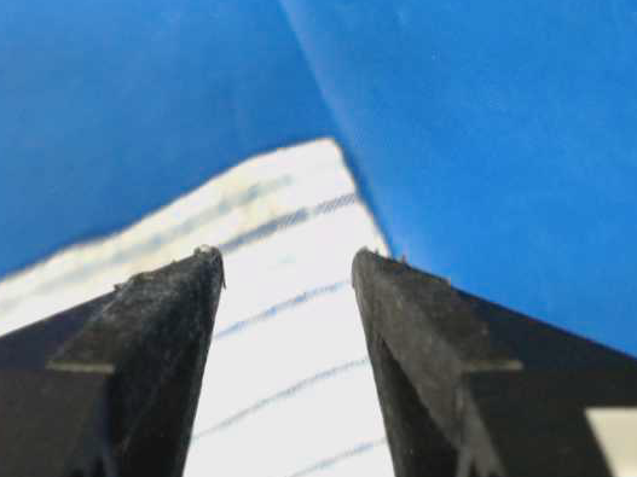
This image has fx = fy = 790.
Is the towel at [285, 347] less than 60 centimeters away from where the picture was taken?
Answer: yes
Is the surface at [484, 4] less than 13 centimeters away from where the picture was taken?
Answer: no
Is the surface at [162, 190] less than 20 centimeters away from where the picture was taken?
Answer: no
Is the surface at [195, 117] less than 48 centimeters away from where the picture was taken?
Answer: yes
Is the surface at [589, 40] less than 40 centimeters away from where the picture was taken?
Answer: yes
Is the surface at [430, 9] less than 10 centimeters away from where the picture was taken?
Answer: no
